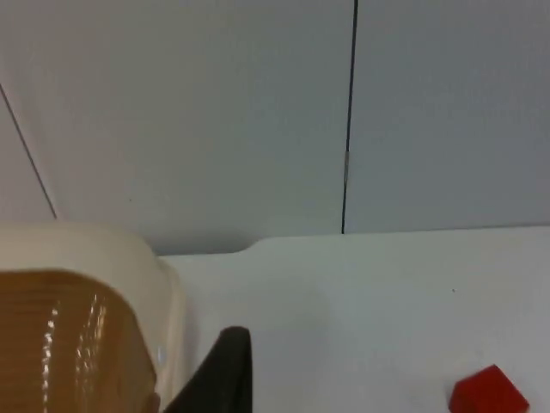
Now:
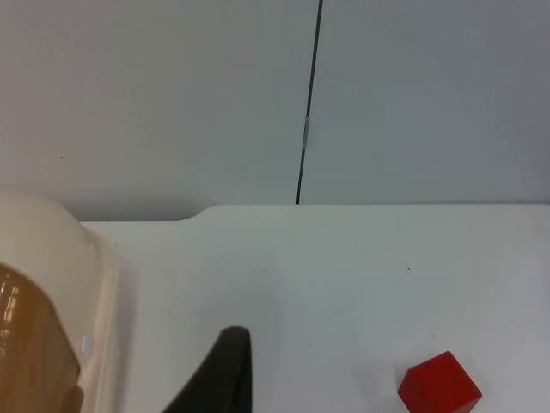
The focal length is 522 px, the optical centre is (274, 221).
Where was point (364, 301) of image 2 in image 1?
[411, 322]
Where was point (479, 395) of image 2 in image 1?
[527, 404]
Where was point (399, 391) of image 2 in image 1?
[449, 406]
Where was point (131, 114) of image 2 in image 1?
[190, 157]
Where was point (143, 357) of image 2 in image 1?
hidden
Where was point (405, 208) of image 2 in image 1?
[446, 234]
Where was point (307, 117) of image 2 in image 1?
[347, 152]
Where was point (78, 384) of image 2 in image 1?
[155, 390]
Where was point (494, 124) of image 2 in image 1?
[526, 149]
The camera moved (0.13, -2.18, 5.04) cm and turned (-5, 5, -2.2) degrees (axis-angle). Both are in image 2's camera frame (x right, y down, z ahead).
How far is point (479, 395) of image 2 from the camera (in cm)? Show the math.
Match in image 1: (527, 404)
Lens distortion: small
With the camera's turn undone = (527, 404) rotated by (5, -5, 2.2) degrees = (461, 357)
Shift in y = 357 - 395 = -38 px
Pixels from centre = 357 - 221 = 136 px
Depth = (focal length × move down - pixels from centre × move ahead) / shift = (522 × (-2.18) - 136 × 5.04) / (-38) = (-1137.96 - 685.44) / (-38) = -1823.4 / (-38) = 48.0 cm
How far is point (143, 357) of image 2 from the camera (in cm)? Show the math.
Match in image 1: hidden, so can't triangulate
Depth ≈ 53.6 cm
